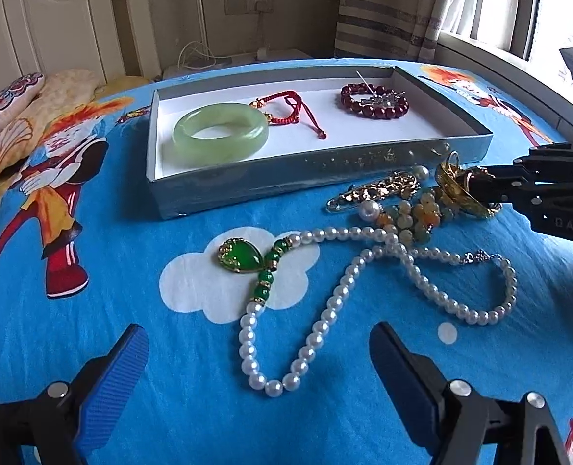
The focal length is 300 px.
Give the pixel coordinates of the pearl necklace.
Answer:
(343, 291)

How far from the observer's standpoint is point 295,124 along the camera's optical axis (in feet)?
0.864

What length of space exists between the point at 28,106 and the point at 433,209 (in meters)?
0.974

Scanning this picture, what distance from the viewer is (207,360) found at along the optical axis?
0.126 metres

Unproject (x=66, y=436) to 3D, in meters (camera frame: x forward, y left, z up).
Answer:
(0.043, 0.049, -0.047)

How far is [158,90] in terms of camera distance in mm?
267

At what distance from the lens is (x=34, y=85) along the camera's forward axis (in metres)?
0.578

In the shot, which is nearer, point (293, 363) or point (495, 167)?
point (293, 363)

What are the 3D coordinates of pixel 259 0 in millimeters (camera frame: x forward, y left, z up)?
(858, 76, 848)

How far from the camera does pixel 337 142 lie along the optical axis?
0.803 ft

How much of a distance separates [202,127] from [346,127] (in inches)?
5.14

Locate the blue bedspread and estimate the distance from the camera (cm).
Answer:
(143, 238), 17.3 cm

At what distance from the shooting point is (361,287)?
0.509 feet

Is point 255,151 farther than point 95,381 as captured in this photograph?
Yes

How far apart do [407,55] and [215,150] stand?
0.722 m

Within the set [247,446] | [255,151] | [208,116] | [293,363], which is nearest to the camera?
[247,446]

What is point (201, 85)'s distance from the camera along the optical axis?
0.282m

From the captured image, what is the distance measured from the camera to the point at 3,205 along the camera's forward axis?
19.9 centimetres

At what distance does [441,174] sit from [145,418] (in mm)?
237
